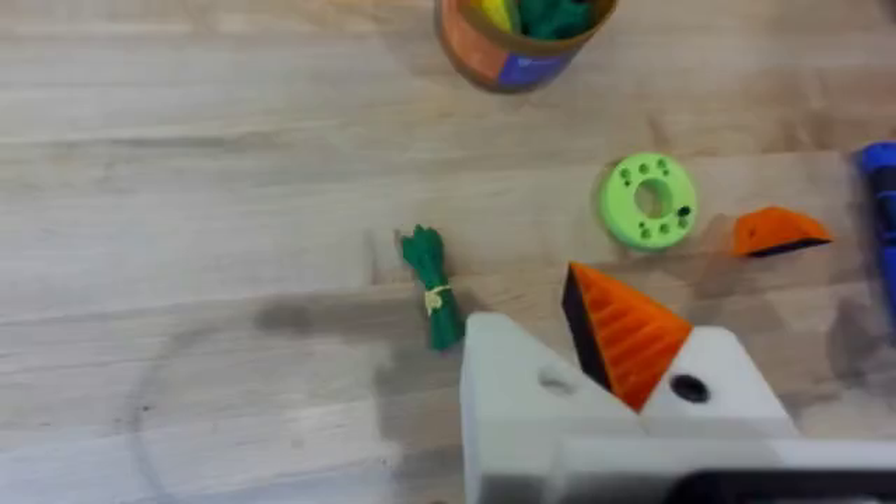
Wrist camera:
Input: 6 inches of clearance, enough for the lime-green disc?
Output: Yes.
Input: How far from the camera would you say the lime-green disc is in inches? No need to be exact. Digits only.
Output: 18
